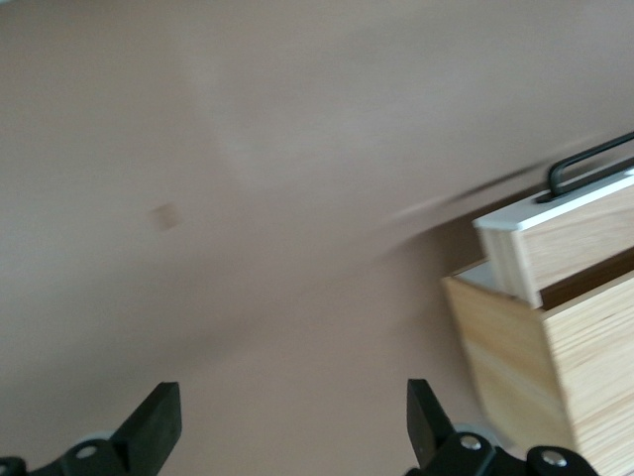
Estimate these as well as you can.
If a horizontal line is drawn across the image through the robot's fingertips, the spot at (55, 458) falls below it.
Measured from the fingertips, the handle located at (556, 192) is 400 millimetres away.
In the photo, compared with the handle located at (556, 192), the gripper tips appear lower.
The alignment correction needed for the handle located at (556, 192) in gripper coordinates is 276 millimetres right and 94 millimetres up.
